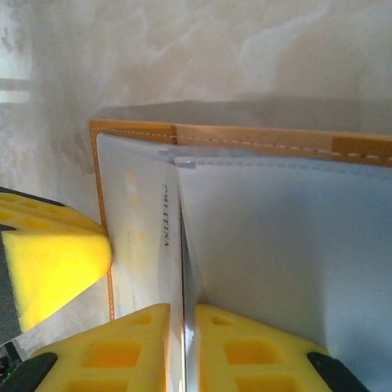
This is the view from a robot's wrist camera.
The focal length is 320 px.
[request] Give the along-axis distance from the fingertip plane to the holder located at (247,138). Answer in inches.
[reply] 0.4 inches
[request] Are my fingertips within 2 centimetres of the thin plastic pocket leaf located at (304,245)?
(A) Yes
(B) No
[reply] (B)
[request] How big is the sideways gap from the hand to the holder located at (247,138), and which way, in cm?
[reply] right by 1.6 centimetres
